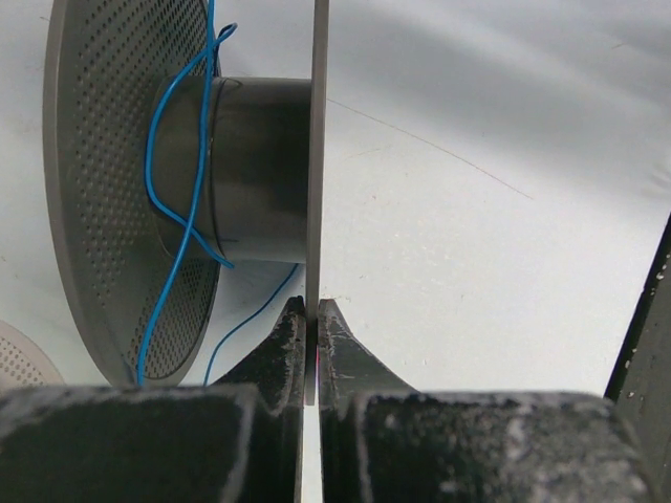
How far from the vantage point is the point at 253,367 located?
0.088 metres

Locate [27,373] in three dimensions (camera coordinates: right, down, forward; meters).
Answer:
(-0.190, 0.075, 0.269)

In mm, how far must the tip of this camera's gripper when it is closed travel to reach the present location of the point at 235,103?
87

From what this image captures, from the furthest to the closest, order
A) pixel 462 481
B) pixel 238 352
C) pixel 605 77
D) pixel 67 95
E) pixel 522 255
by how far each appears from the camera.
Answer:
pixel 605 77
pixel 522 255
pixel 238 352
pixel 67 95
pixel 462 481

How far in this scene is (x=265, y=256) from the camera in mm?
189

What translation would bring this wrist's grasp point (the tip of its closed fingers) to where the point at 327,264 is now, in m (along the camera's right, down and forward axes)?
(0.001, -0.010, 0.151)

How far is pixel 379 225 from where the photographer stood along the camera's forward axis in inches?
12.14

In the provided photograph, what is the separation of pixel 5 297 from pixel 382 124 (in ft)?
0.904

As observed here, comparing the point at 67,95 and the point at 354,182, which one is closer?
the point at 67,95

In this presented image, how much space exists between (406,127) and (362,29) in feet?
0.274

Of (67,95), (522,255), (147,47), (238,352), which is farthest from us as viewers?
(522,255)

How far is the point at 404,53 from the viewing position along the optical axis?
13.17 inches

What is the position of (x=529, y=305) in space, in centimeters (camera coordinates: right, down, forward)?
(13.0, 3.6, 30.6)

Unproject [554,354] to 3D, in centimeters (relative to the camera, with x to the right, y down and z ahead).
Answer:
(14.4, 6.8, 30.1)

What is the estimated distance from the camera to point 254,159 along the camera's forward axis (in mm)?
169

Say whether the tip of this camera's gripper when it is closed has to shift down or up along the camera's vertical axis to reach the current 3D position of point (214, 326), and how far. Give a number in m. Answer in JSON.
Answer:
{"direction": "down", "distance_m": 0.029}

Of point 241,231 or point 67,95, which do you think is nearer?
point 67,95

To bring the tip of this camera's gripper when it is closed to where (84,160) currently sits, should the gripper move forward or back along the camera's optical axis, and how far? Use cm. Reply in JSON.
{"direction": "back", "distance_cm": 2.3}

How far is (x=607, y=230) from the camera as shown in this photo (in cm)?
32.1

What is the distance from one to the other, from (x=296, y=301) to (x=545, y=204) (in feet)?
0.807

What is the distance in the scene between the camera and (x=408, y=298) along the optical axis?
0.300m

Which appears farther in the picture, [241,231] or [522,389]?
[522,389]

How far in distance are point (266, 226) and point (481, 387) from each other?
19.4cm

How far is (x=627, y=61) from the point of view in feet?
1.142

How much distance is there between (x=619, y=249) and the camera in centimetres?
31.9

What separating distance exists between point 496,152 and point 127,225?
0.862 ft

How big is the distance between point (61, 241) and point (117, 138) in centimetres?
4.1
